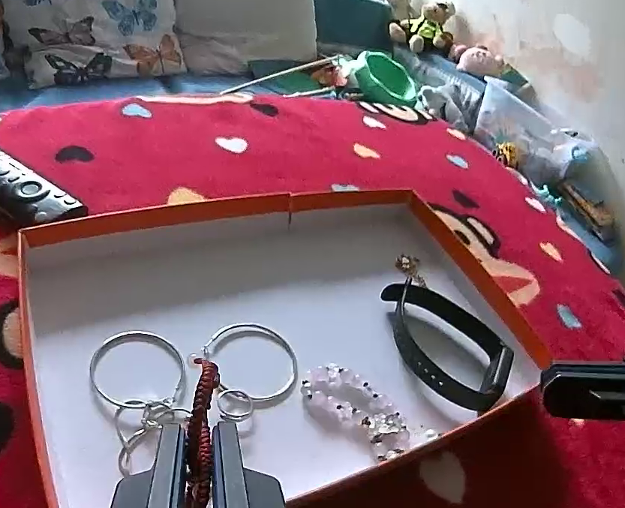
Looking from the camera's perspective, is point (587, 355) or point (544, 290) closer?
point (587, 355)

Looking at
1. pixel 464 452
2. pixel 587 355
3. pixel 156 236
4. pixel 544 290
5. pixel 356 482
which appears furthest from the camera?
pixel 544 290

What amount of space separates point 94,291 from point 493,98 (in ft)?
5.735

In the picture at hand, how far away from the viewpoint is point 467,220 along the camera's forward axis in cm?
44.8

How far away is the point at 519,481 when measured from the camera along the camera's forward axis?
9.19 inches

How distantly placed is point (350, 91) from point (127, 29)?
805 millimetres

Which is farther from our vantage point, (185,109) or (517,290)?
(185,109)

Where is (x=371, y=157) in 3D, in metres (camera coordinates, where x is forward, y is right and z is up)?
(0.486, 0.065, 0.102)

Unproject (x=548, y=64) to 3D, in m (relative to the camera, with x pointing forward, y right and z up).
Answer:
(1.631, 1.015, 0.796)

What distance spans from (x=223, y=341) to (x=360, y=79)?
1521mm

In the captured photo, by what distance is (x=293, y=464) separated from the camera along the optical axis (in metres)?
0.203

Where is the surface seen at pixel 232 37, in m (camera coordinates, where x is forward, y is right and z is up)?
(1.595, -0.255, 0.824)

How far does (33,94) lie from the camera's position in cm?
113.5

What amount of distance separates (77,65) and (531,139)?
156.3 cm

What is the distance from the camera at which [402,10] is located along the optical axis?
208.0 cm

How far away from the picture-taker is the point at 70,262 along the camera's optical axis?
0.829ft

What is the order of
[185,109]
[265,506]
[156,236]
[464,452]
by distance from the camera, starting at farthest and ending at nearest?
1. [185,109]
2. [156,236]
3. [464,452]
4. [265,506]

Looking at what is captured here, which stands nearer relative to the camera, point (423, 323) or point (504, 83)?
point (423, 323)

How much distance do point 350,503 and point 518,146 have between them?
1.651 m

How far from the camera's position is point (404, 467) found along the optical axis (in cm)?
21.9

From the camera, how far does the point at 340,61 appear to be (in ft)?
5.565

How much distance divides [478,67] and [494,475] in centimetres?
190.9

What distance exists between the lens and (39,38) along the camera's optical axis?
3.984 feet
